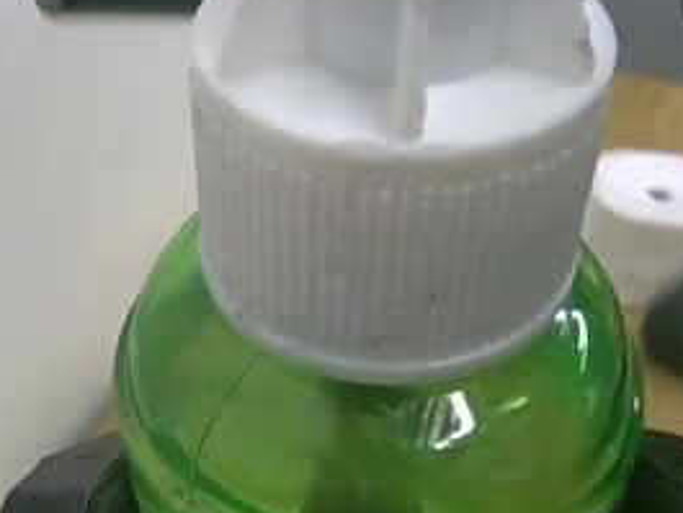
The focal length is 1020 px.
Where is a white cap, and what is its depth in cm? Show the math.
Pixel: (405, 55)
Edge pixels: (192, 70), (612, 70)
Span in the image = 612 - 192 = 420 px
Real span ≈ 2.4 cm
Distance = focal length * real span / span in the image = 1020 * 2.4 / 420 = 5.8 cm
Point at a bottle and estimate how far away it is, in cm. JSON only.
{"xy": [382, 416], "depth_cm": 6.6}
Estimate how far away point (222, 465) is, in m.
0.071
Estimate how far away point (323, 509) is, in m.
0.069
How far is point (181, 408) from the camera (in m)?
0.073
